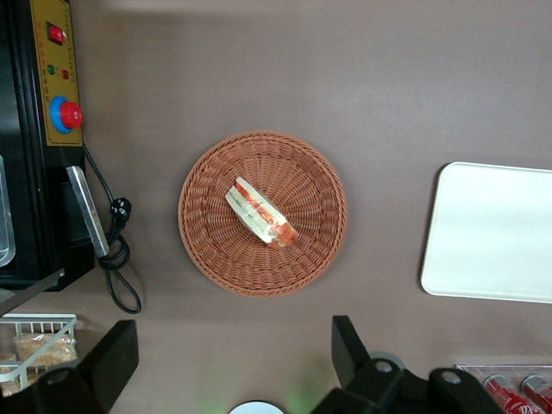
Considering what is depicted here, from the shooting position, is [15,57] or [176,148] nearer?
[15,57]

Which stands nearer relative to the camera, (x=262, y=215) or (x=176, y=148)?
(x=262, y=215)

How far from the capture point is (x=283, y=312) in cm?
67.7

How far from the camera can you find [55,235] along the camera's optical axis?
0.509 meters

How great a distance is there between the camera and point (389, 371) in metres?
0.105

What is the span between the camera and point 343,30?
22.92 inches

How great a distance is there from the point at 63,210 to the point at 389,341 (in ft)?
2.160

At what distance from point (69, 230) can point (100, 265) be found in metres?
0.104

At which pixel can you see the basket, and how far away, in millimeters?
[208, 250], 613 millimeters

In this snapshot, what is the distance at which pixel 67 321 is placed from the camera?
0.657 meters

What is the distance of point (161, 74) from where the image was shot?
1.929 ft

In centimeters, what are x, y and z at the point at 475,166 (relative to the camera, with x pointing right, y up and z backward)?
(37.3, 8.6, -62.9)

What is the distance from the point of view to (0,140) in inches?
17.74

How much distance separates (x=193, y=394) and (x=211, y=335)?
14.3 centimetres

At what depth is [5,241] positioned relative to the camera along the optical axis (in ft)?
1.620

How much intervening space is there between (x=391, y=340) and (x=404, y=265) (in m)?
0.165

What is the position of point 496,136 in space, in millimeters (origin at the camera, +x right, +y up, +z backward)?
(408, 140, -621)

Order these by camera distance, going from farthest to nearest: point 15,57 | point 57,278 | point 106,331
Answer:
point 106,331 > point 57,278 > point 15,57
